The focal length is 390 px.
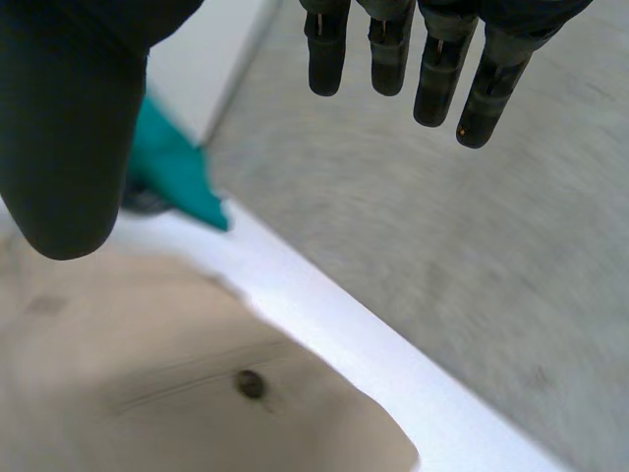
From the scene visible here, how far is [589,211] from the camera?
48.6cm

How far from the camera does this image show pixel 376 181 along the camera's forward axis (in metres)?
0.654

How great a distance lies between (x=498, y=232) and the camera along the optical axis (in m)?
0.542

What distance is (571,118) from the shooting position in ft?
1.666

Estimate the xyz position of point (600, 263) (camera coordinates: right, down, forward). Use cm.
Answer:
(35.9, 3.7, 47.4)

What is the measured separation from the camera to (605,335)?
46.4 cm

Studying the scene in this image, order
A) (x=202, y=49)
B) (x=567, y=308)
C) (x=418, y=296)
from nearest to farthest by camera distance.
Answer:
1. (x=567, y=308)
2. (x=418, y=296)
3. (x=202, y=49)

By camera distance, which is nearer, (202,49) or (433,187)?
(433,187)

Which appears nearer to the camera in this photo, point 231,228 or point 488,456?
point 488,456

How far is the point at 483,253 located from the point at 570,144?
0.181 meters

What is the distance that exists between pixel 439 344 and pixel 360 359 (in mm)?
188

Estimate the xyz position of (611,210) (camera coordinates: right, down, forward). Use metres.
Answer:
(0.371, -0.027, 0.474)

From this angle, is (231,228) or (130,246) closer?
(130,246)

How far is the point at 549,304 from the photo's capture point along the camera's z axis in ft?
1.637

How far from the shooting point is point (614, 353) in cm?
45.8

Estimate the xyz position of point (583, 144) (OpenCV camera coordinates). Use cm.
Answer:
(35.3, -11.5, 49.8)

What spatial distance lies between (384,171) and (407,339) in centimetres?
27.3

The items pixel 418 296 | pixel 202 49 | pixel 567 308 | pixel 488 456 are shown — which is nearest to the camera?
pixel 488 456

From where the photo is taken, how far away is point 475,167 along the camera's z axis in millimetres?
569

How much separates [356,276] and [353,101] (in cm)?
31.3

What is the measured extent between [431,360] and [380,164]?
12.61 inches

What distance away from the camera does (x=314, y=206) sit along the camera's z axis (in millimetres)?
719

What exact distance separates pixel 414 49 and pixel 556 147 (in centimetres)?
27.7
